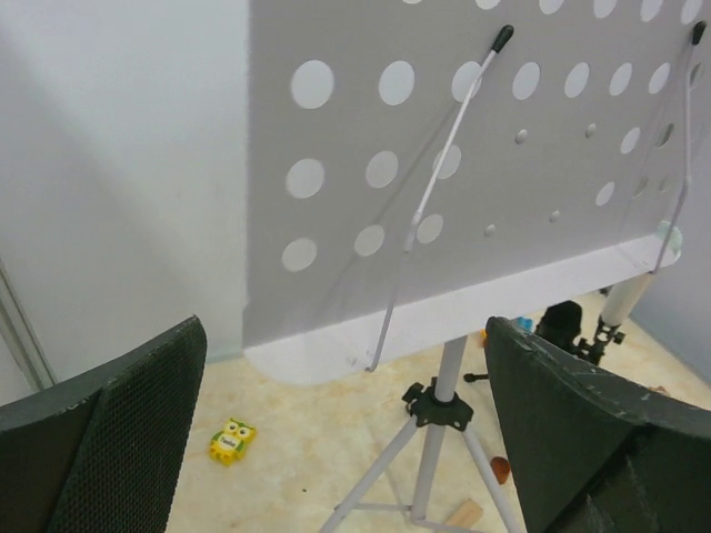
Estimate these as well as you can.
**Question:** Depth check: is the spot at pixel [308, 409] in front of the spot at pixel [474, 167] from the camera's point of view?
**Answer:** no

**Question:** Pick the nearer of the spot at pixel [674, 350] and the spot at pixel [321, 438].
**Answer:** the spot at pixel [321, 438]

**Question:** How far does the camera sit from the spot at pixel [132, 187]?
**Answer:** 70.3 cm

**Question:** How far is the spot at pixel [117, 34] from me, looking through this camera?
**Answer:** 59.7 cm

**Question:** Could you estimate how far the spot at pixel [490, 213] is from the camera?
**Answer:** 30.9 cm

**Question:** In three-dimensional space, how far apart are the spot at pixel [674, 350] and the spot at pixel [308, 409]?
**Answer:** 76.4 cm

